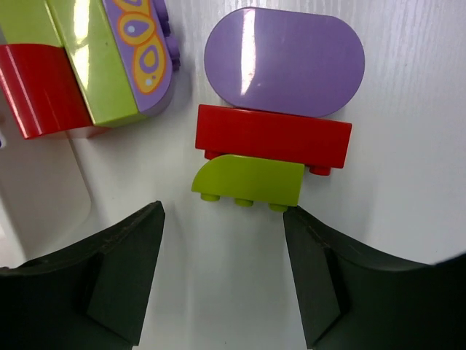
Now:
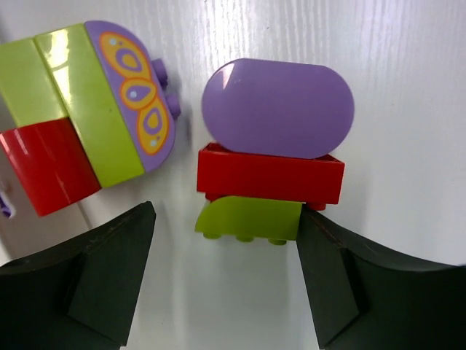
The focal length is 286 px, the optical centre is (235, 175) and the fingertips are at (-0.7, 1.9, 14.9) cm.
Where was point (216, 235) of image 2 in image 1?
[214, 197]
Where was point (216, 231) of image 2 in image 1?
[214, 192]
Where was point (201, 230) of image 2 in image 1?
[198, 190]
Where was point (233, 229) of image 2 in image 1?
[231, 190]
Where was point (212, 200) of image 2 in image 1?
[211, 158]
